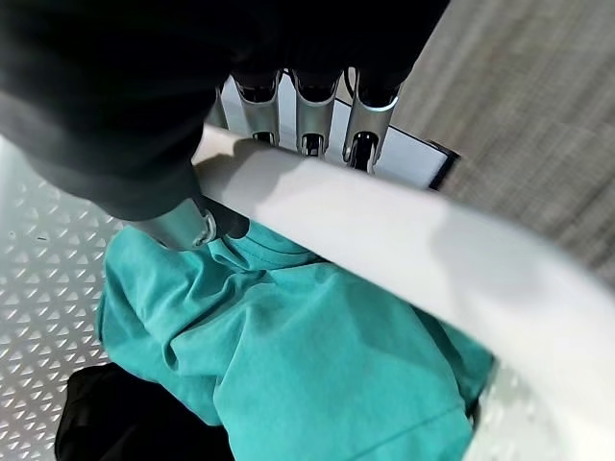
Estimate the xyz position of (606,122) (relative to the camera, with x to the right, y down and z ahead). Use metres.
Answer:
(0.671, -0.259, 0.633)

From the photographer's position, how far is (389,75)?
0.09m

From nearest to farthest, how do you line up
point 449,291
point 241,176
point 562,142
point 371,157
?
point 449,291 → point 241,176 → point 371,157 → point 562,142

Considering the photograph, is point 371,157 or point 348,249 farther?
point 371,157

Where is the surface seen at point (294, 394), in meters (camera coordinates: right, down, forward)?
(0.001, 0.050, 0.101)

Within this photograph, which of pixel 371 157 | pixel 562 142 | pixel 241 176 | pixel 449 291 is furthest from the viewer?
pixel 562 142

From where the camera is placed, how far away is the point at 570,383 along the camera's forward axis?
48mm

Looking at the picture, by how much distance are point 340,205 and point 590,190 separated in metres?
0.85

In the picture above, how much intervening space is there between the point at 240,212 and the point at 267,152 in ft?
0.06

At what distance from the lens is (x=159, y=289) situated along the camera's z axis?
14.7 cm

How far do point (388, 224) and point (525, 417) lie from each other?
0.05 m

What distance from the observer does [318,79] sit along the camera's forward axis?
0.303 ft

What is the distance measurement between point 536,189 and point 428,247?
89.5 centimetres

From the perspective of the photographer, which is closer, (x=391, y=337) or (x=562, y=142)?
(x=391, y=337)

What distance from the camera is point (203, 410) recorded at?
0.473ft

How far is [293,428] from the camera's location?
10.0 cm

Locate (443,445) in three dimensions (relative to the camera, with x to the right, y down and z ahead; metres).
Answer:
(0.047, 0.062, 0.094)

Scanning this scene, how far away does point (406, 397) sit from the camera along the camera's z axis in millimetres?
97

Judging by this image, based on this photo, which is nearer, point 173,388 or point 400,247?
point 400,247

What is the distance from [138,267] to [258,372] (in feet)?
0.29

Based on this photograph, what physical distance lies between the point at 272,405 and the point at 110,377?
11.9 cm

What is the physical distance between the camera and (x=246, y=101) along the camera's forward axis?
107 millimetres

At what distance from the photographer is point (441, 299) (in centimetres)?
6.0
